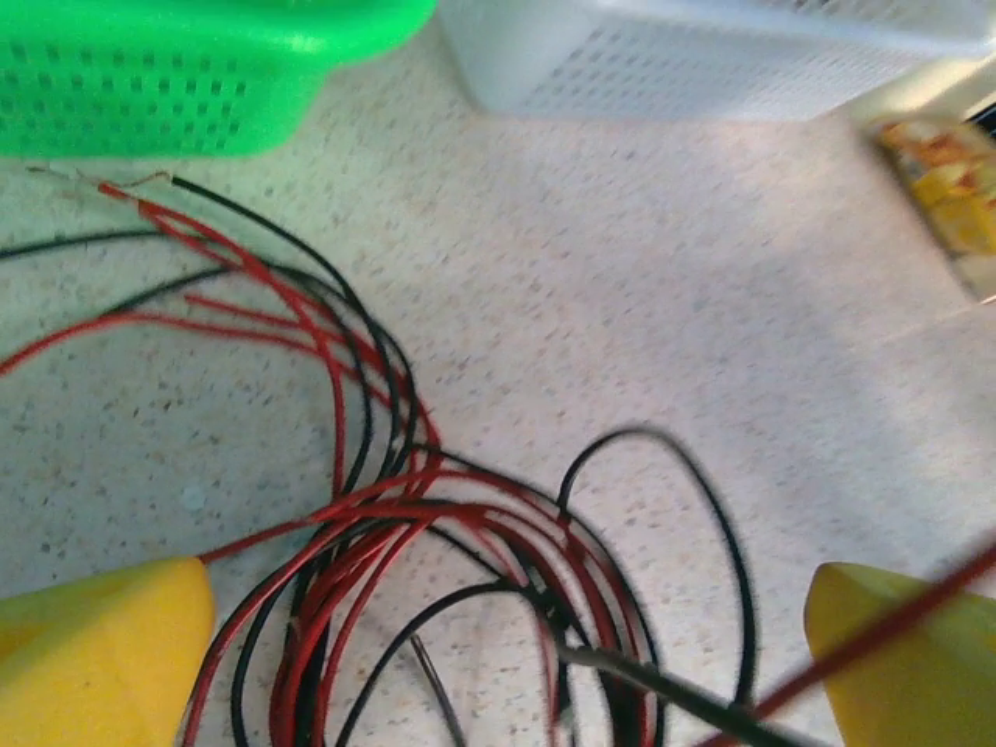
**Question:** Which way should the green basket seen at (101,77) be pushed to move it toward the nearest side edge of the photo, right or left?
**Answer:** left

**Question:** Does the part of the green basket seen at (101,77) lie within pixel columns width / 2 to width?
**Answer:** no

